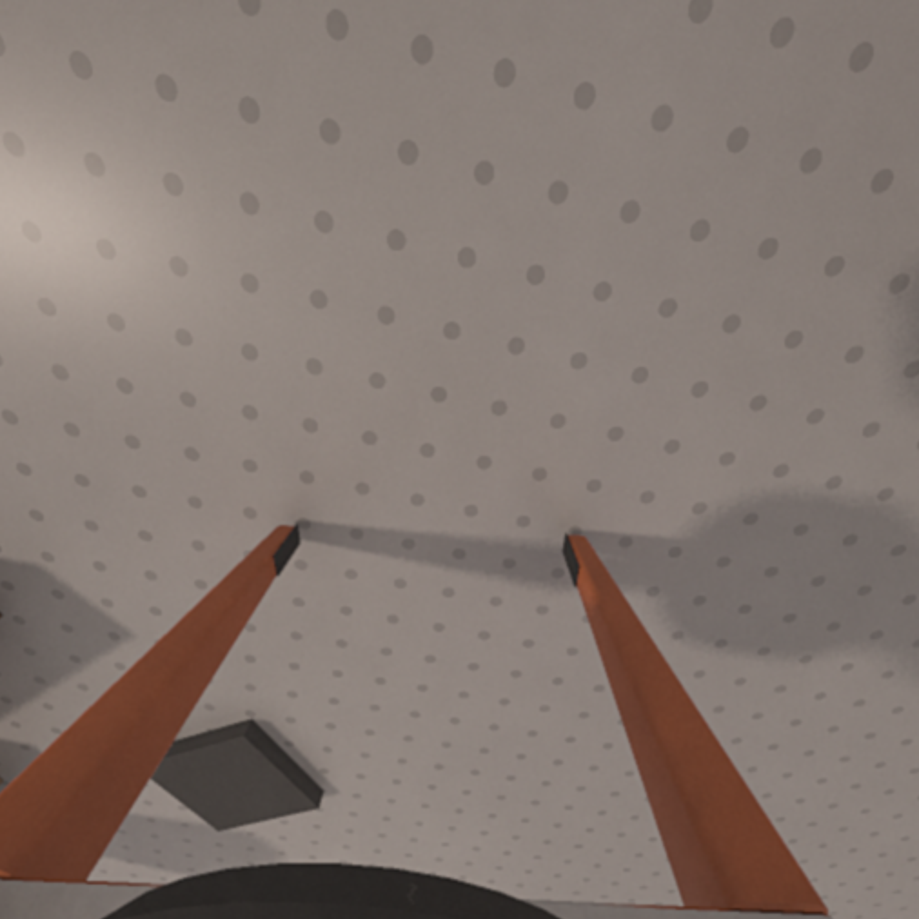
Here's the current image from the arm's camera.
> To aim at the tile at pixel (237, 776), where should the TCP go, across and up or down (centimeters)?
left: 9.3 cm, down: 13.1 cm
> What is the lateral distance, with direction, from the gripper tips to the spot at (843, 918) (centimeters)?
right: 25.0 cm
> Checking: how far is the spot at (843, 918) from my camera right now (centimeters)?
about 25.1 cm
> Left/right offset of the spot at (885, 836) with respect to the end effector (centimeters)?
right: 23.2 cm
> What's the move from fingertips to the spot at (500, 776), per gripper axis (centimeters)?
right: 2.9 cm, down: 14.0 cm, forward: 0.6 cm
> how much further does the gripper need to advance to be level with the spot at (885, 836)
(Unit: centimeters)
about 0.7 cm
